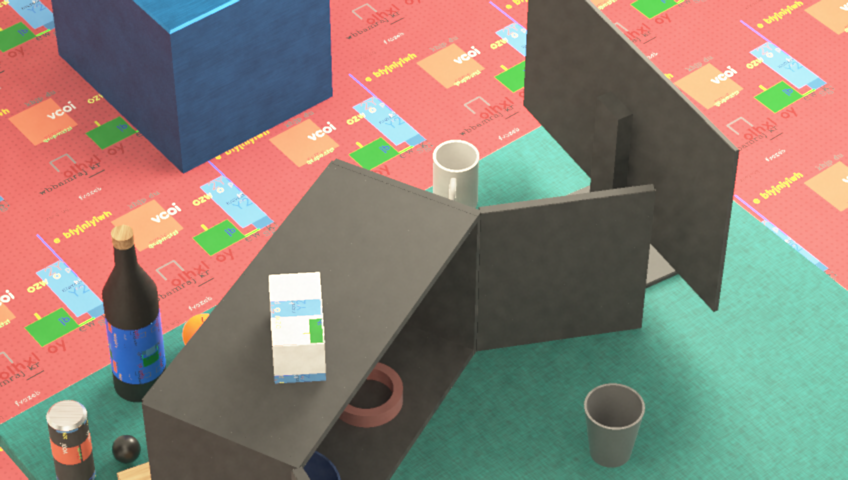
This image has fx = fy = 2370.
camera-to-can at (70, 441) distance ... 3.15 m
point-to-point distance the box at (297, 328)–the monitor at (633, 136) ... 0.67 m
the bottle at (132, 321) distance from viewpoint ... 3.22 m
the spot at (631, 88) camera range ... 3.33 m
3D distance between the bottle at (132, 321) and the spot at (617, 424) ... 0.68 m
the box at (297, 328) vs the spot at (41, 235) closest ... the box at (297, 328)
